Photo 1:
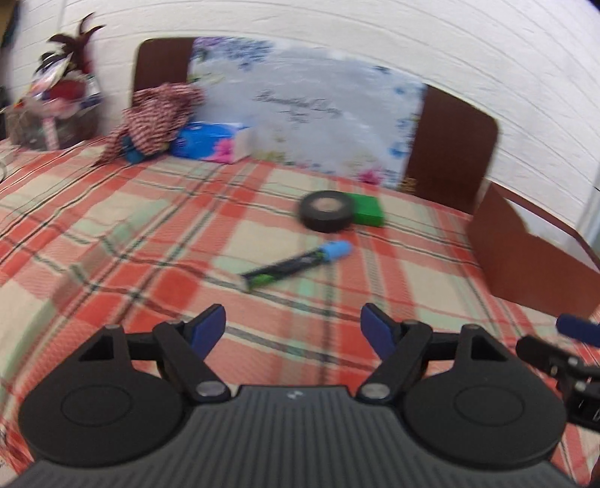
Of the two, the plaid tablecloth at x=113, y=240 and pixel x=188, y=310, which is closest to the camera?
pixel x=188, y=310
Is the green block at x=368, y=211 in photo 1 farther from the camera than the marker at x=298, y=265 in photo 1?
yes
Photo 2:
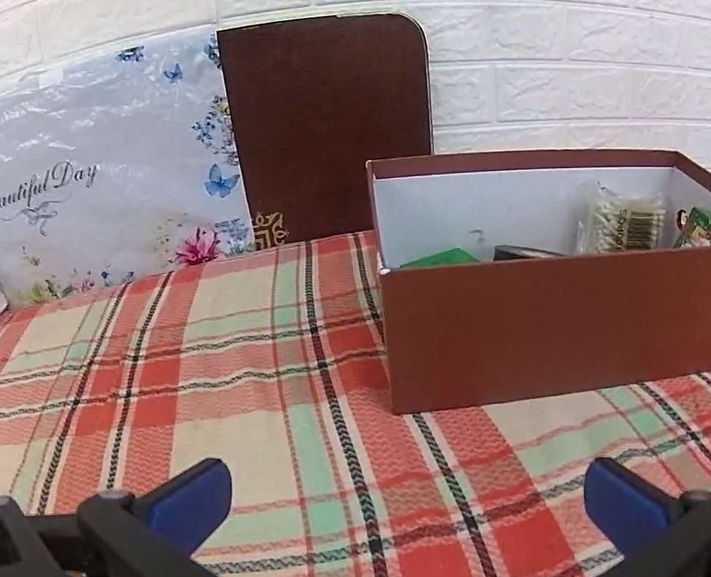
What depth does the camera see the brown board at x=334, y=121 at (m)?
about 0.548 m
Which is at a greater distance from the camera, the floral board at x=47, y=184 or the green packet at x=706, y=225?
the floral board
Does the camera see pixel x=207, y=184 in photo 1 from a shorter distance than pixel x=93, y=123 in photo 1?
yes
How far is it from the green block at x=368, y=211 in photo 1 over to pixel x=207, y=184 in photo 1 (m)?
about 0.237 m
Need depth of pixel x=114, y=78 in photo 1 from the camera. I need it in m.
about 0.504 m
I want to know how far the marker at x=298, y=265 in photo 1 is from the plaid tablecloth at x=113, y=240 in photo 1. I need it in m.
about 0.188 m
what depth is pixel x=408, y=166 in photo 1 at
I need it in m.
about 0.532 m
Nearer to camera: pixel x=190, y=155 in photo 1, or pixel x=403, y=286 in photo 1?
pixel x=403, y=286 in photo 1
